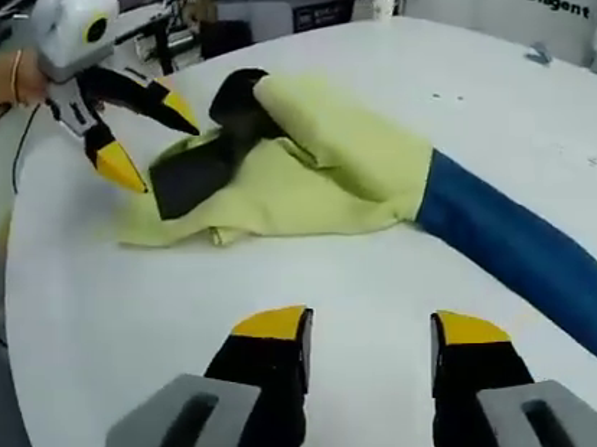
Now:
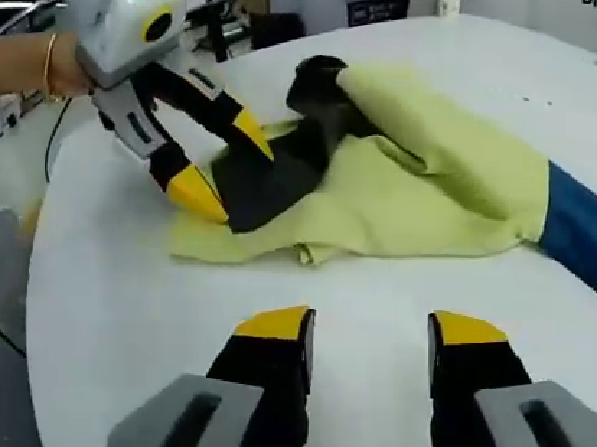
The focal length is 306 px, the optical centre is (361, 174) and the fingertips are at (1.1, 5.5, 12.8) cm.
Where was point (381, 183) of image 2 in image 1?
[283, 178]
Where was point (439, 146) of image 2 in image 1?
[327, 143]
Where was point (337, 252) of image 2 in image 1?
[241, 234]
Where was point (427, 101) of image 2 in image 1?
[326, 105]
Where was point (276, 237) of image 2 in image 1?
[194, 223]
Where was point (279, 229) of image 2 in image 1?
[197, 217]
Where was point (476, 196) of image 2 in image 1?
[359, 183]
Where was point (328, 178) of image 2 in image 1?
[239, 175]
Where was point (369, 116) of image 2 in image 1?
[277, 120]
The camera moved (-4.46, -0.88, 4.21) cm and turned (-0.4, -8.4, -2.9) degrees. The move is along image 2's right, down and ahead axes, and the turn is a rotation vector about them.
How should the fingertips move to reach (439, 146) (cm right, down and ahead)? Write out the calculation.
In image 1: (327, 143)
Lens distortion: small
Without the rotation = (327, 143) rotated by (0.4, 8.4, 2.9) degrees = (374, 140)
Disparity in x = 374 − 439 = -65 px
Pixels from centre = 374 − 361 = 13 px
Depth = (focal length × move right − pixels from centre × move ahead) / disparity = (306 × (-4.46) − 13 × 4.21) / (-65) = (-1364.76 − 54.73) / (-65) = -1419.49 / (-65) = 21.8 cm
Right of the camera = (x − centre x) × depth / focal length = (439 − 361) × 21.8 / 306 = 5.6 cm
Down from the camera = (y − centre y) × depth / focal length = (146 − 174) × 21.8 / 306 = -2.0 cm
From the fingertips = (right, down, depth) − fingertips = (5.6, -2.0, 21.8) − (1.1, 5.5, 12.8) = (4.5, -7.5, 9.0) cm
Between the fingers? no
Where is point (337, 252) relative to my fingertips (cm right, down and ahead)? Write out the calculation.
In image 1: (241, 234)
Lens distortion: too large to triangulate
Depth ≈ 17.9 cm
Right of the camera = (x − centre x) × depth / focal length = (337 − 361) × 17.9 / 306 = -1.4 cm
Down from the camera = (y − centre y) × depth / focal length = (252 − 174) × 17.9 / 306 = 4.6 cm
From the fingertips = (right, down, depth) − fingertips = (-1.4, 4.6, 17.9) − (1.1, 5.5, 12.8) = (-2.5, -0.9, 5.1) cm
Between the fingers? no
